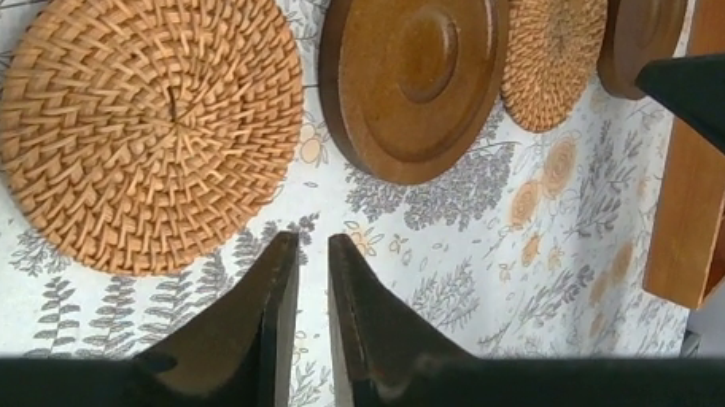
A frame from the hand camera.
Distance the end effector must still advance to come level with the tan woven coaster seen at (150, 115)? I need it in millimetres. Don't use digits.
Answer:
forty-five millimetres
From the wrist camera, does the tan woven coaster seen at (150, 115) show up left or right of the gripper?
Answer:
left
